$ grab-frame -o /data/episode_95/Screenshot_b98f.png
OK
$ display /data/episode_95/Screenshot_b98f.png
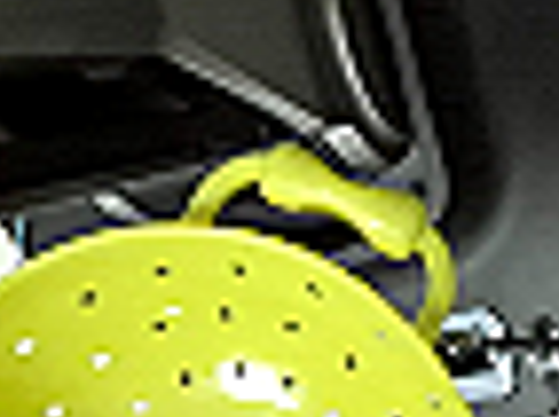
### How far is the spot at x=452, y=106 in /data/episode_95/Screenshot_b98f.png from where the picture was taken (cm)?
~37.5 cm

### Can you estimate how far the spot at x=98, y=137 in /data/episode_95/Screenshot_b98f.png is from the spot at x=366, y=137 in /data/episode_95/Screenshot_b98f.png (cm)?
~13.8 cm

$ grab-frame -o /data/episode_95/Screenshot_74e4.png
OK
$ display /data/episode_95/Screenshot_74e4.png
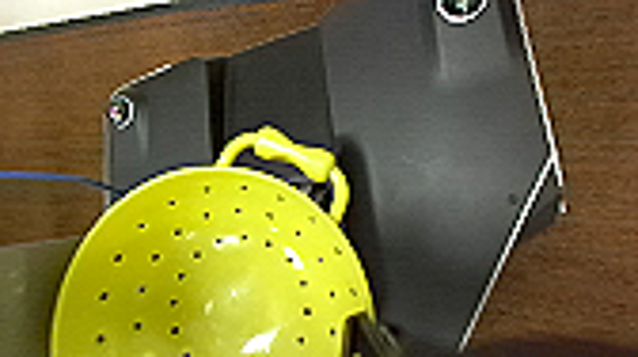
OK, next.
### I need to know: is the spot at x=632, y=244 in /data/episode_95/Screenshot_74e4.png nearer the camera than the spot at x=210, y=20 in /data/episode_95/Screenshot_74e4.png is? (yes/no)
Yes

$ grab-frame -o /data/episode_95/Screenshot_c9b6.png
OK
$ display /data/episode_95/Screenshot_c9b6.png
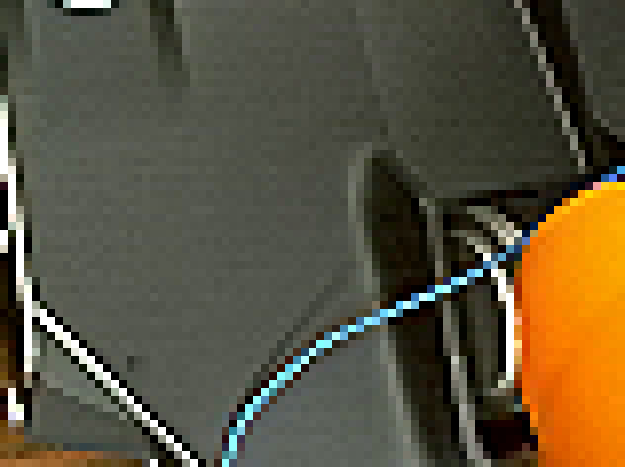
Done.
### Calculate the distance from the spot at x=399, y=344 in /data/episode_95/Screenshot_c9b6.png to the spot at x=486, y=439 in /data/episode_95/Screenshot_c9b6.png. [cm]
~7.9 cm

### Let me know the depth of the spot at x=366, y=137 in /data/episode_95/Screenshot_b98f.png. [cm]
~34.0 cm

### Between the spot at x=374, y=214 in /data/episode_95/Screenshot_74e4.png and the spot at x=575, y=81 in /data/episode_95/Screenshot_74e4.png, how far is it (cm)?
~44.4 cm

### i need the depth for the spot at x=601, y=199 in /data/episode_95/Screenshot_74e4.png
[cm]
~55.2 cm

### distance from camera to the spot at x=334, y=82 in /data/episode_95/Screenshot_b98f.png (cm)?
~32.8 cm

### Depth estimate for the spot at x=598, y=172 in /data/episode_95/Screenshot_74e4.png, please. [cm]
~55.5 cm

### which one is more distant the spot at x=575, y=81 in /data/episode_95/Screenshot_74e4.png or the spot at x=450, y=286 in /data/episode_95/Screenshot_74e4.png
The spot at x=575, y=81 in /data/episode_95/Screenshot_74e4.png

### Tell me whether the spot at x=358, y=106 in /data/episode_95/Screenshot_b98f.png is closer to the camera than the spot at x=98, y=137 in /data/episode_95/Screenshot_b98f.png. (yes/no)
No

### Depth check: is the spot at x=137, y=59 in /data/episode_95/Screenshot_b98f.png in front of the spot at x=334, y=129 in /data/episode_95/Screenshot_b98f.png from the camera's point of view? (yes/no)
Yes

